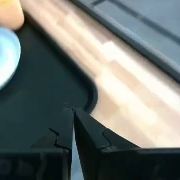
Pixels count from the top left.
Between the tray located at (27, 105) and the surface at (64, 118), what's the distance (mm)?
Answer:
about 298 mm
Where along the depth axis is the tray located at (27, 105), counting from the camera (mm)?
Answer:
about 354 mm
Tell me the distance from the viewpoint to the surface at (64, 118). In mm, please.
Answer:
about 86 mm
